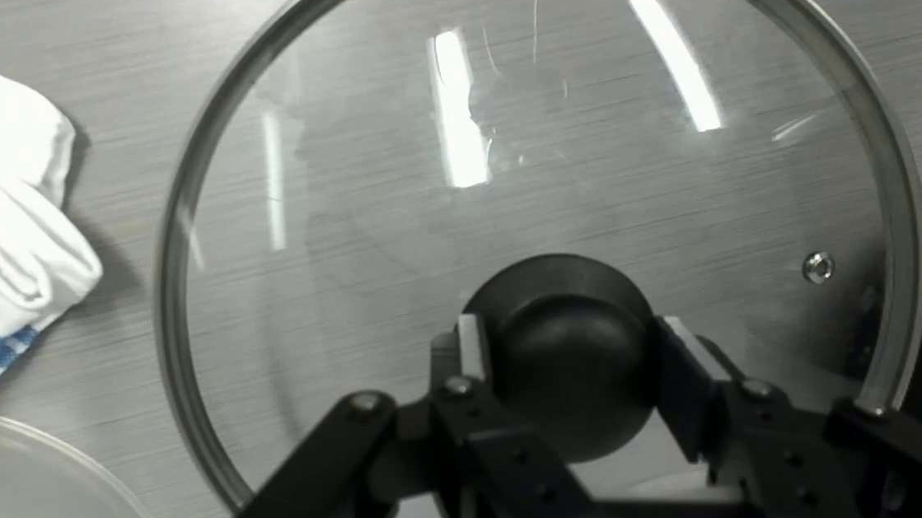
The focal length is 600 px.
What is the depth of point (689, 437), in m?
0.140
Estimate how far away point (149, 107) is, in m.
0.270
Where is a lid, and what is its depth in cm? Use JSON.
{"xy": [444, 133], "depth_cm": 28.8}
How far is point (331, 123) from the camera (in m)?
0.281
